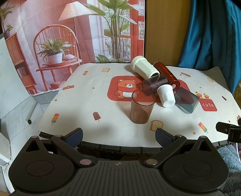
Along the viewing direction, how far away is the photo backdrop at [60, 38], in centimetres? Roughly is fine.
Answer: 66 centimetres
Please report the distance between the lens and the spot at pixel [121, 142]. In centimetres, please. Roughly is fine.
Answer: 31 centimetres
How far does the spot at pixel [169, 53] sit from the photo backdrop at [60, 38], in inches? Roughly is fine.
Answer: 31 inches
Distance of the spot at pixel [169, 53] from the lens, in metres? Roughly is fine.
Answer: 0.66 metres
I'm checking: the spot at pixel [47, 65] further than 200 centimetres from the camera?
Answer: No
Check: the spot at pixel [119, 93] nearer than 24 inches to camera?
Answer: Yes
